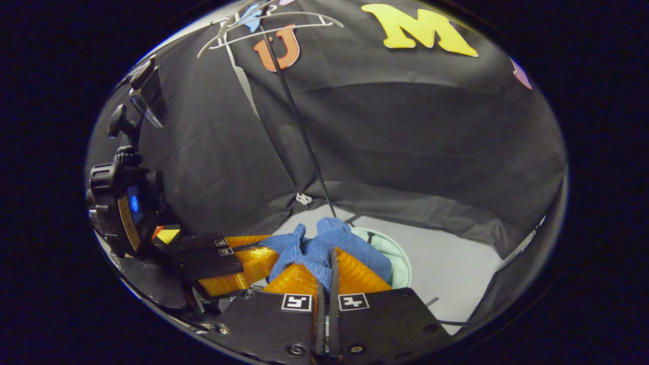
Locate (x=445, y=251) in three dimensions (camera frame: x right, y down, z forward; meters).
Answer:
(0.746, 0.459, 0.725)

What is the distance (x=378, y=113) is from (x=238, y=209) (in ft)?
3.95

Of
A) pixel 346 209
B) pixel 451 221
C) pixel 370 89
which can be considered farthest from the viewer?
pixel 346 209

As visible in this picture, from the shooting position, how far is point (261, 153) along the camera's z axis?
1.14 meters

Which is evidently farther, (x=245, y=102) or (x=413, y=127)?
(x=245, y=102)

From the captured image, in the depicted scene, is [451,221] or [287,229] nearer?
[451,221]

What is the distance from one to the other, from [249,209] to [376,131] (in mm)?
1142

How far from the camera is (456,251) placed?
0.69 m

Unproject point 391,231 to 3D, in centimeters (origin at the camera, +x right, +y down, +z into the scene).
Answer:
(44.9, 35.0, 101.7)

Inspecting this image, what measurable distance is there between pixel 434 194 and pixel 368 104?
2.059ft

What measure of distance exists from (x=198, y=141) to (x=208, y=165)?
0.21 m

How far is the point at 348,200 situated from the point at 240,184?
849 mm

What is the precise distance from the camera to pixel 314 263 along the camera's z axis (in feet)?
0.34

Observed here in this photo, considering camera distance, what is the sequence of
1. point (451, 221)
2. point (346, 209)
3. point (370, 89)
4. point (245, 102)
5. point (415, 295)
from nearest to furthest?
point (415, 295) < point (370, 89) < point (451, 221) < point (245, 102) < point (346, 209)

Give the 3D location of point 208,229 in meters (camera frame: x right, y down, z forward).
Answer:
(-0.920, 0.381, 0.974)

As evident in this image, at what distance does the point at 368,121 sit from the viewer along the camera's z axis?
0.64 metres

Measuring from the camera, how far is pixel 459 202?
684mm

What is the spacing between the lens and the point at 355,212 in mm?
1240

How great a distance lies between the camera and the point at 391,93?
46.8 cm

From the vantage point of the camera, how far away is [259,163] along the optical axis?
3.797 ft

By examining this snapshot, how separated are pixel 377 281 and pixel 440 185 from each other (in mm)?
809

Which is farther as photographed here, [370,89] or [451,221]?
[451,221]

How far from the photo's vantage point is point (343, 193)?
1.26 m
